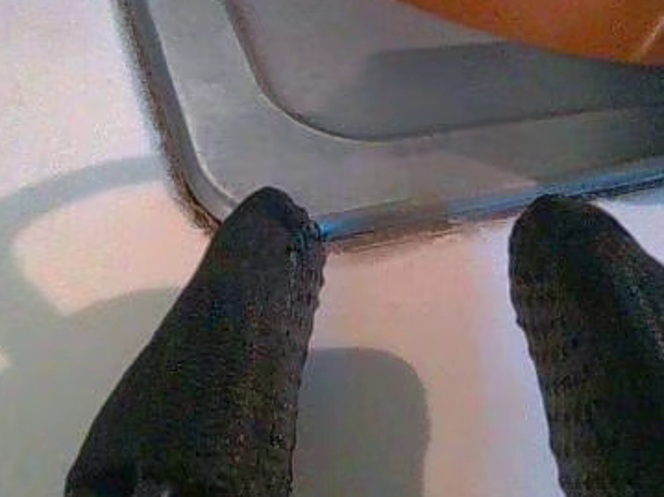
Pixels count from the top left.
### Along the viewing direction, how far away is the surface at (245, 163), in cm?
approx. 14.0 centimetres

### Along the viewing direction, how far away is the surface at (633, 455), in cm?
approx. 6.7 centimetres

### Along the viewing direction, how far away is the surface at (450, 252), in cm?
approx. 14.3 centimetres

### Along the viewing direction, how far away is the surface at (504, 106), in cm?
approx. 16.5 centimetres

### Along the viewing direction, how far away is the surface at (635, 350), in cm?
approx. 7.0 centimetres

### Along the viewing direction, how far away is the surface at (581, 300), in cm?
approx. 7.9 centimetres

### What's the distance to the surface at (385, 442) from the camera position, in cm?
approx. 11.9 centimetres

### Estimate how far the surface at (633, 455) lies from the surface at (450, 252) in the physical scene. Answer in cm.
approx. 7.8 centimetres

